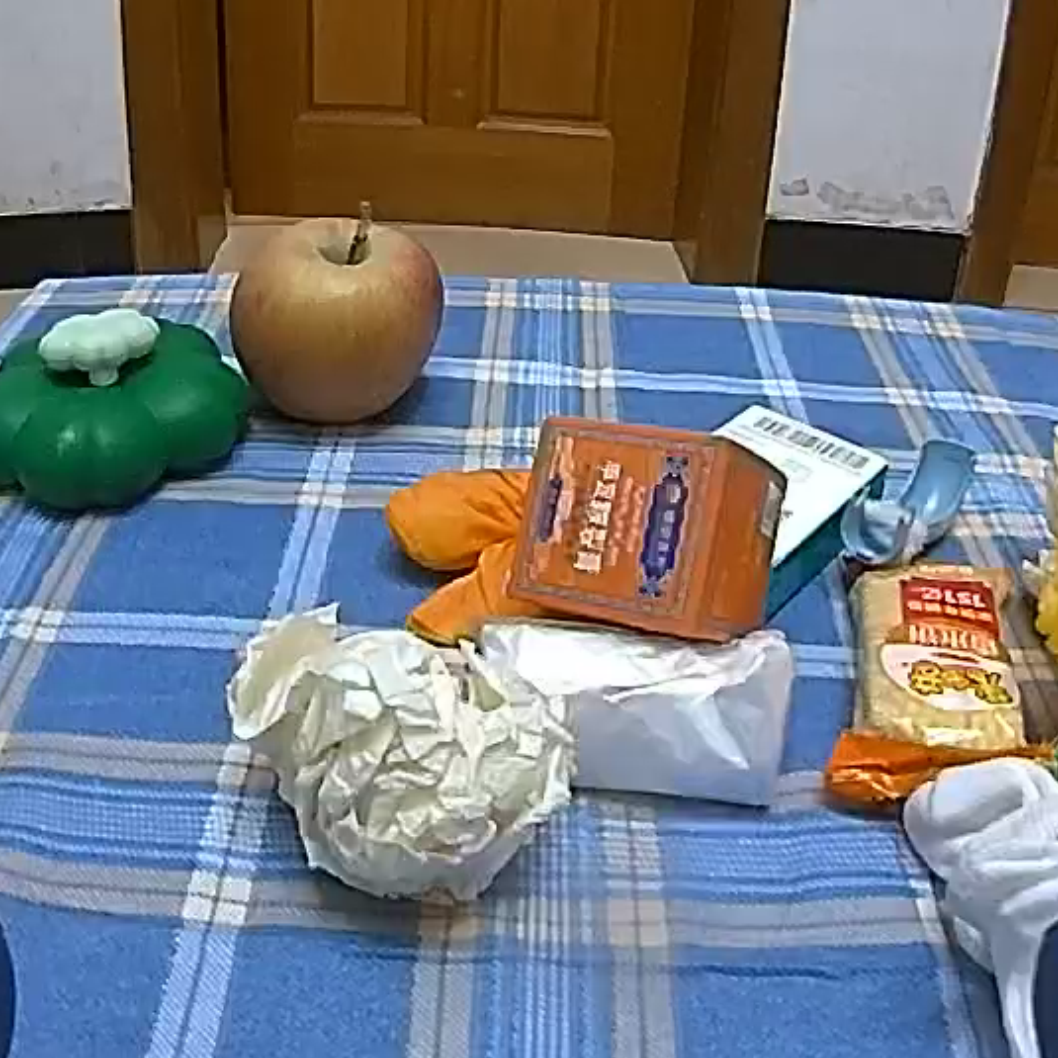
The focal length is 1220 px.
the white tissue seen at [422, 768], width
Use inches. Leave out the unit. 2.7
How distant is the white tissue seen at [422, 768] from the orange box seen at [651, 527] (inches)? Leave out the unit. 3.2
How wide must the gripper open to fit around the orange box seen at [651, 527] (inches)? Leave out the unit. 2.2
